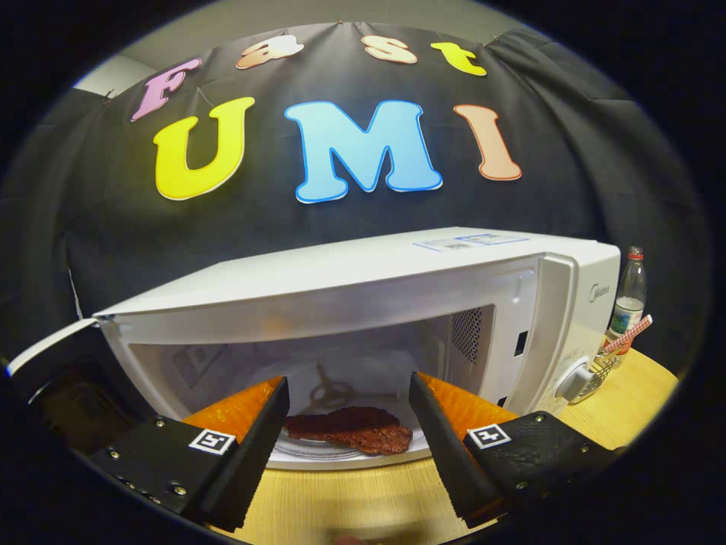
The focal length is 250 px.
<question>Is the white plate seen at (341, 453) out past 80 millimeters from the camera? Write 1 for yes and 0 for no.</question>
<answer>1</answer>
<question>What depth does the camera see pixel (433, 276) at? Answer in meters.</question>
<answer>0.102 meters, roughly.</answer>
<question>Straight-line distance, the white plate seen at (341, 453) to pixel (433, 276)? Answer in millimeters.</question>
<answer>Best guess: 203 millimeters.</answer>
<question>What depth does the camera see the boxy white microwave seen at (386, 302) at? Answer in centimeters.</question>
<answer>10.2 centimeters or so.</answer>
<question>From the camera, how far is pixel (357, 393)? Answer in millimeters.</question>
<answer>Depth: 256 millimeters.</answer>
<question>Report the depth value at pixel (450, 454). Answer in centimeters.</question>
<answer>It's about 6.5 centimeters away.</answer>
